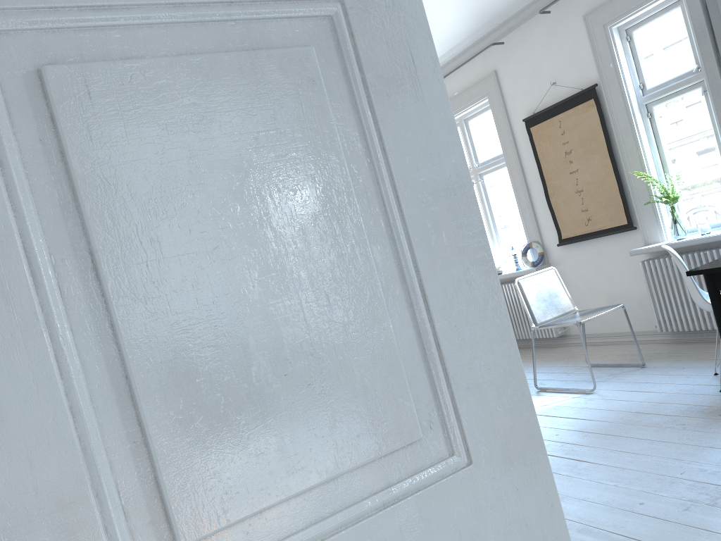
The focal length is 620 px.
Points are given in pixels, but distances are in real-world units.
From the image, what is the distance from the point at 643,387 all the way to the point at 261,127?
12.1 feet

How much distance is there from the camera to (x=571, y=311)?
4.51 m

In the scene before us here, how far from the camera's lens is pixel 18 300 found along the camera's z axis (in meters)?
0.57

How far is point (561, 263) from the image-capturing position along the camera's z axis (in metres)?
5.46

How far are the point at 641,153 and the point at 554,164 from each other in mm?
786

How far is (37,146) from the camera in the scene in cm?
60

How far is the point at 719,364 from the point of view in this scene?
3.64 m

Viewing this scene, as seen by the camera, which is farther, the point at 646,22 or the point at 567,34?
the point at 567,34

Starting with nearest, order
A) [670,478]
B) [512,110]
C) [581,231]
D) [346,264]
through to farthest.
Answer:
[346,264], [670,478], [581,231], [512,110]

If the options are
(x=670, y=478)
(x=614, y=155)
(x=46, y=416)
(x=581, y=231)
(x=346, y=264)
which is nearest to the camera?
(x=46, y=416)

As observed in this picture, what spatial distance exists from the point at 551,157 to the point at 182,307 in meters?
5.01

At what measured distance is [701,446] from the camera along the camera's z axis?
2.76 metres

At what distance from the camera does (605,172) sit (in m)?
4.81

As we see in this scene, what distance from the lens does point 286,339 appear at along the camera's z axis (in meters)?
0.69

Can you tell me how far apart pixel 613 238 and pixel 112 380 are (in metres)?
4.89

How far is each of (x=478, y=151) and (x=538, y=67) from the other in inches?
45.9

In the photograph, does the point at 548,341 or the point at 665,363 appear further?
the point at 548,341

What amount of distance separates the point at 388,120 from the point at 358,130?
44mm

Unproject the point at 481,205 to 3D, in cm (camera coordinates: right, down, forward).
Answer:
(122, -77, 629)

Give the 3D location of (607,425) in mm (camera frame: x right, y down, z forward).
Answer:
(1322, 764, 3335)

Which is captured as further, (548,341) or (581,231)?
(548,341)

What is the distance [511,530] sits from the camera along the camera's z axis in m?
0.81

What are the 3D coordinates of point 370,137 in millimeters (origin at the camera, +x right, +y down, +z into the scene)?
(12, -180, 775)
